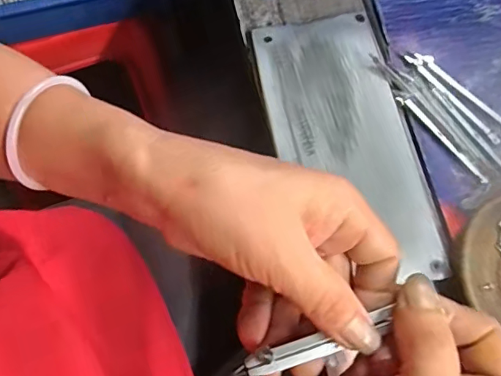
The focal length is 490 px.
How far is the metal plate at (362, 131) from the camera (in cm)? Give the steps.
Opposite edges: (311, 21), (401, 279)
Physical size ≈ 19.4 cm
Size in the image = √((401 − 311)² + (279 − 21)²) = 273 px
Depth = focal length × physical size ÷ size in the image = 490 × 19.4 ÷ 273 = 34.8 cm
